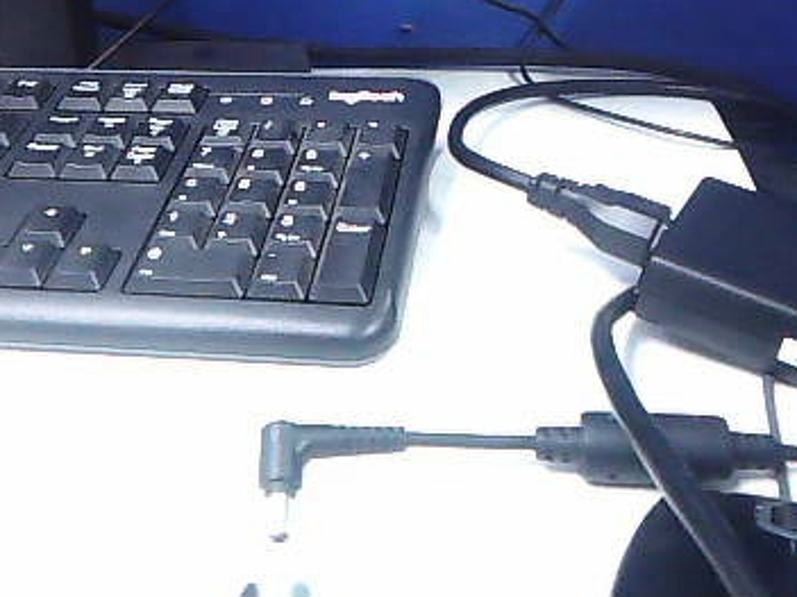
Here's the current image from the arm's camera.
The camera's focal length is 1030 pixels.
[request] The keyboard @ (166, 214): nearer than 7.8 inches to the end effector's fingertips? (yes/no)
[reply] No
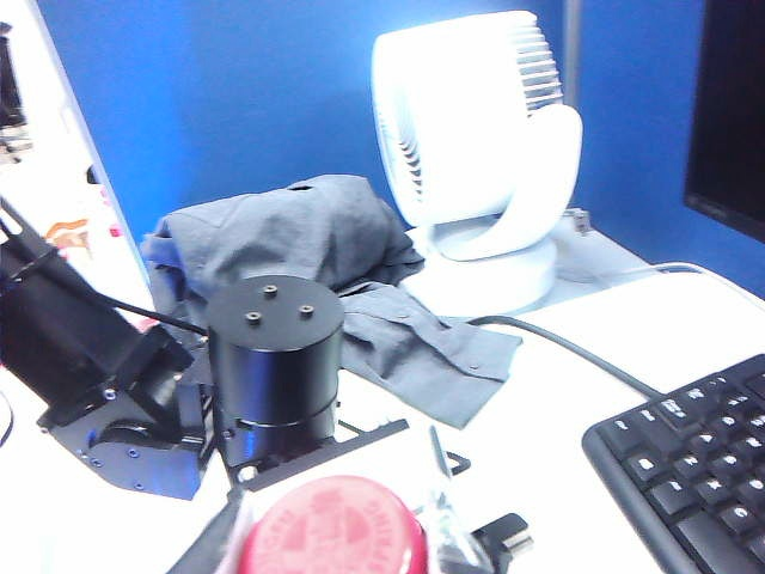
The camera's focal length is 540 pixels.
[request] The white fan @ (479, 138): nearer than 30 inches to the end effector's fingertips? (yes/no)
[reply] Yes
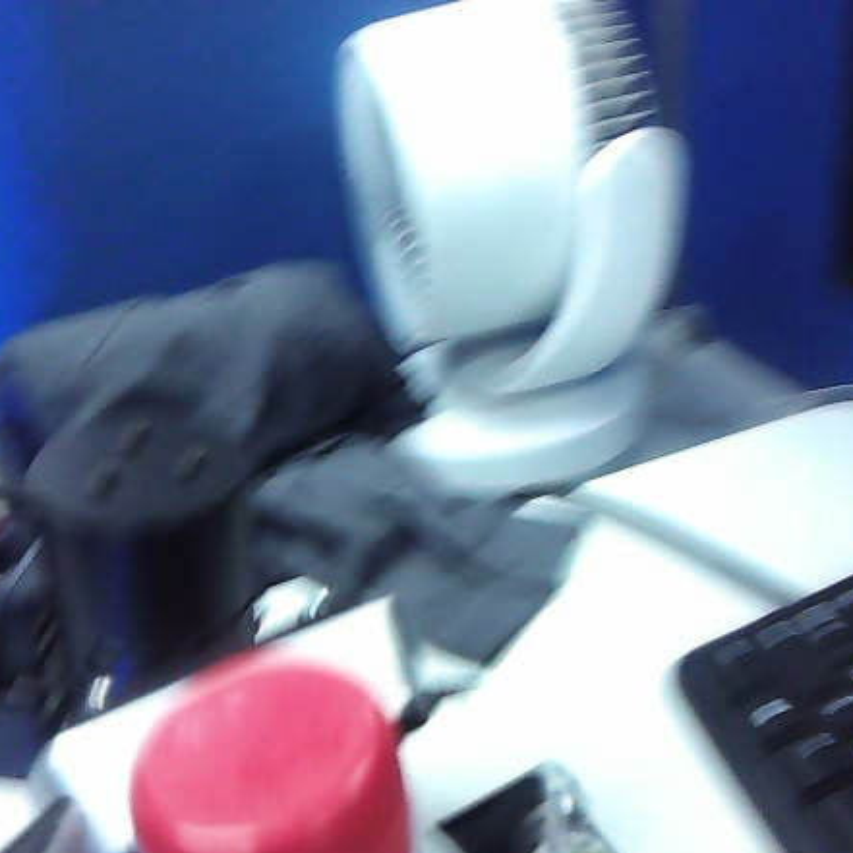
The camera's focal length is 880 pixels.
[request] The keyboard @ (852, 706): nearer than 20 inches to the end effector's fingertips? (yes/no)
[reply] Yes
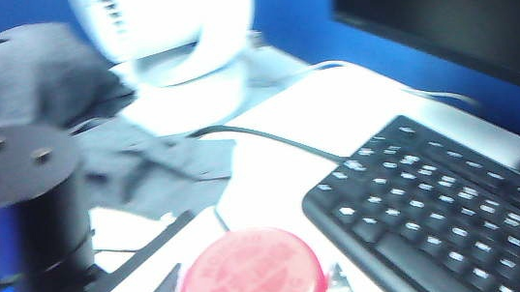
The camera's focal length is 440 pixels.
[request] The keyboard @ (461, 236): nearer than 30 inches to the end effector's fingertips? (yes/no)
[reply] Yes
